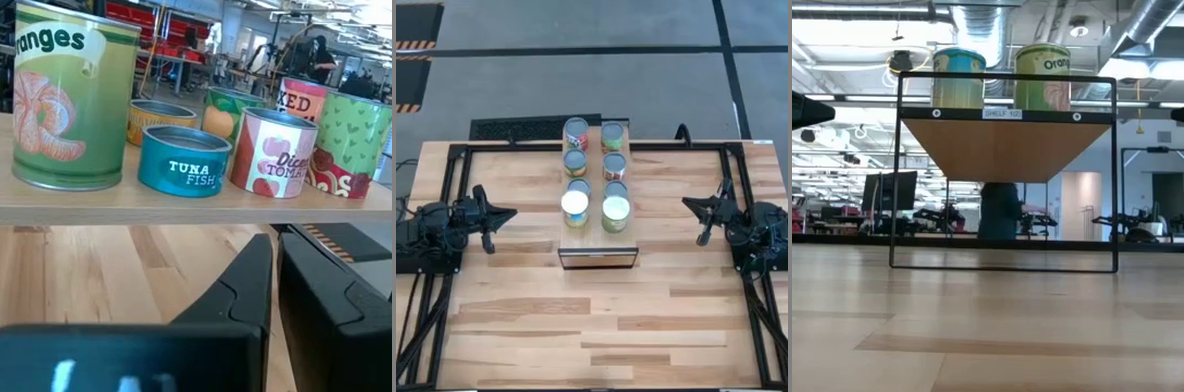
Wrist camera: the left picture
For the next grasp on the Tuna can @ (183,160), shift left or shift right? Answer: left
I need the approach-axis distance from the fingertips to the Tuna can @ (183,160). (Unit: cm) Answer: ~15.7 cm
